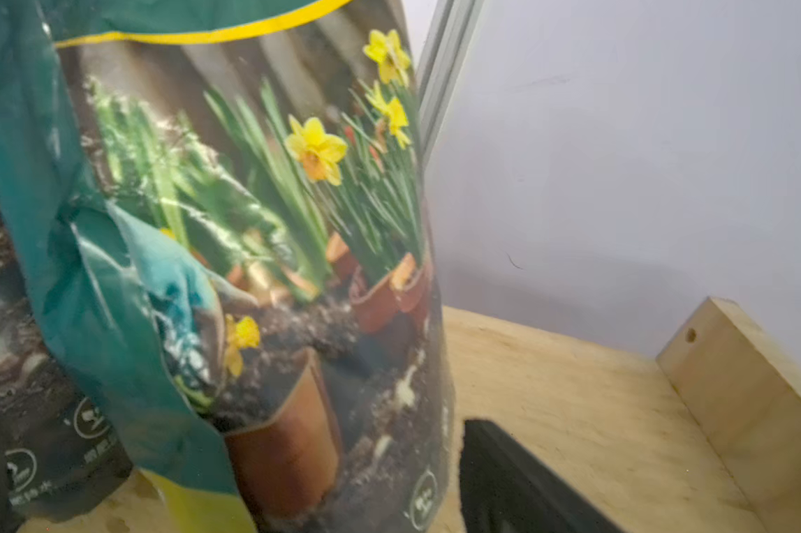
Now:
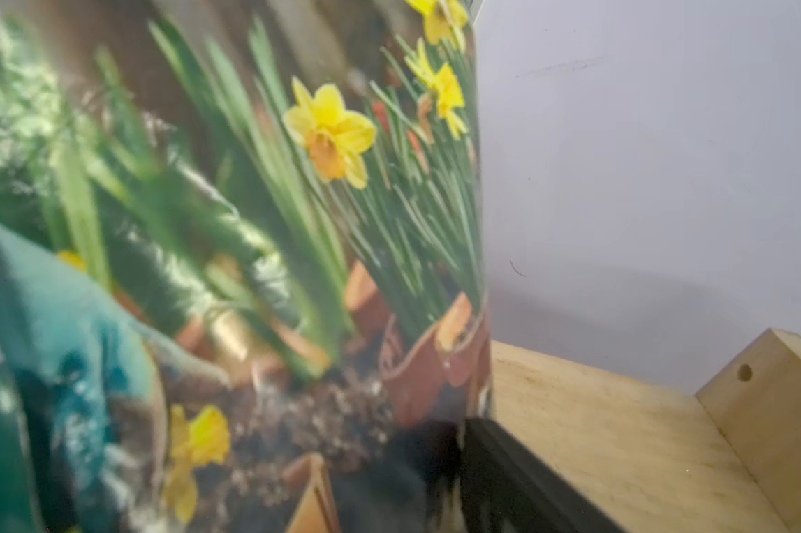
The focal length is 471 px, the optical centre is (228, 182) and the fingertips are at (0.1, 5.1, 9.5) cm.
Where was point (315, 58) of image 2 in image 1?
[303, 100]
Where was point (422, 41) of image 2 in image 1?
[377, 81]
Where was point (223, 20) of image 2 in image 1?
[244, 82]
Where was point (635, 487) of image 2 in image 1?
[589, 425]
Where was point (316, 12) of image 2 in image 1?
[303, 68]
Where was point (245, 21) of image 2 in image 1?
[257, 81]
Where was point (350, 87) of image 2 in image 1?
[328, 118]
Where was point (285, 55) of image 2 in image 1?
[284, 100]
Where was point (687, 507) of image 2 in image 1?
[632, 440]
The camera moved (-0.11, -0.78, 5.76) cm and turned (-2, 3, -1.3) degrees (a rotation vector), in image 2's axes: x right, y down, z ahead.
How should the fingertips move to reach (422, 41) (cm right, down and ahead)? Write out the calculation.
In image 1: (377, 81)
Lens distortion: small
Without the rotation = (377, 81) rotated by (2, -3, 1.3) degrees = (354, 68)
Disparity in x = 354 - 422 = -68 px
Pixels from centre = 354 - 228 = 126 px
Depth = (focal length * move right - pixels from centre * move ahead) / disparity = (471 * (-0.11) - 126 * 5.76) / (-68) = (-51.81 - 725.76) / (-68) = -777.57 / (-68) = 11.4 cm
Right of the camera: about 4.7 cm
Down from the camera: about -3.2 cm
From the fingertips = (right, down, depth) - fingertips = (4.7, -3.2, 11.4) - (0.1, 5.1, 9.5) = (4.6, -8.3, 1.9) cm
Would closing now pinch that exact spot? no
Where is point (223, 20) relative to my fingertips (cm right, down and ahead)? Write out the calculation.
In image 1: (244, 82)
Lens distortion: small
Without the rotation = (244, 82) rotated by (2, -3, 1.3) degrees = (222, 65)
Disparity in y = 65 - 20 = 45 px
Pixels from centre = 65 - 182 = -117 px
Depth = (focal length * move down - pixels from centre * move ahead) / disparity = (471 * (-0.78) - (-117) * 5.76) / 45 = (-367.38 - (-673.92)) / 45 = 306.54 / 45 = 6.8 cm
Right of the camera = (x - centre x) * depth / focal length = (223 - 228) * 6.8 / 471 = -0.1 cm
Down from the camera = (y - centre y) * depth / focal length = (20 - 182) * 6.8 / 471 = -2.3 cm
From the fingertips = (right, down, depth) - fingertips = (-0.1, -2.3, 6.8) - (0.1, 5.1, 9.5) = (-0.2, -7.4, -2.7) cm
Would closing now pinch that exact spot? no
